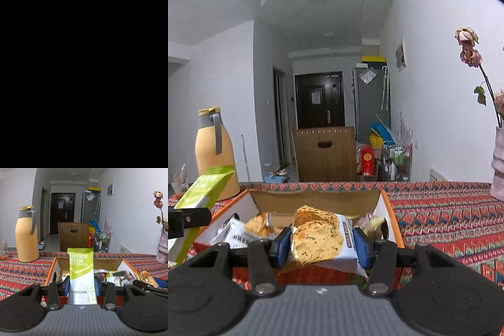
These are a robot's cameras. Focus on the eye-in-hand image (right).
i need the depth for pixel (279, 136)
Roughly 3.637 m from the viewpoint.
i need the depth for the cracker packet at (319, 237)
Roughly 0.119 m from the viewpoint.
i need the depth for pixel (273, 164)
Roughly 3.294 m from the viewpoint.
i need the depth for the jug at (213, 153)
Roughly 0.510 m from the viewpoint.
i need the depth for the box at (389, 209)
Roughly 0.323 m from the viewpoint.
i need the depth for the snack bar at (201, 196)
Roughly 0.165 m from the viewpoint.
